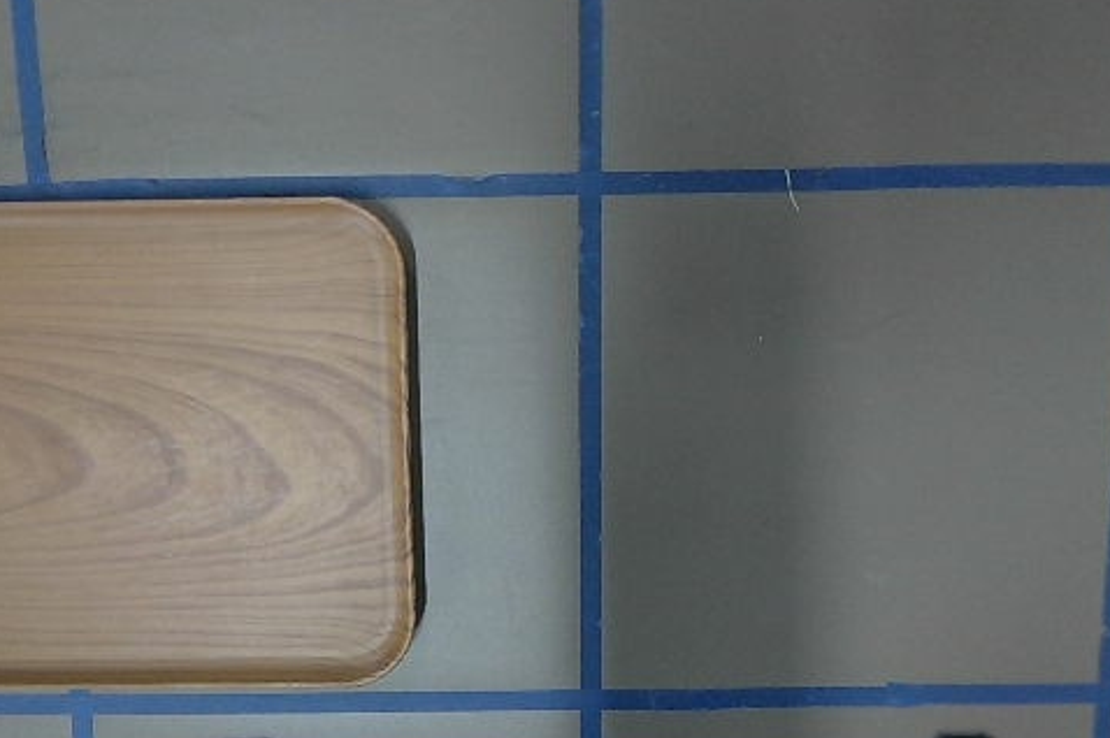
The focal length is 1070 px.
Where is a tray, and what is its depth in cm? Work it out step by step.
Pixel: (84, 442)
Edge pixels: (87, 206), (90, 684)
Size in pixels = √((90 - 87)² + (684 - 206)²) = 478 px
Actual size ≈ 22.5 cm
Depth = focal length × actual size / size in pixels = 1070 × 22.5 / 478 = 50.4 cm
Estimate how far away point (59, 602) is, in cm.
50.4
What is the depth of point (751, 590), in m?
0.499
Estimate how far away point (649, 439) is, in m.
0.489
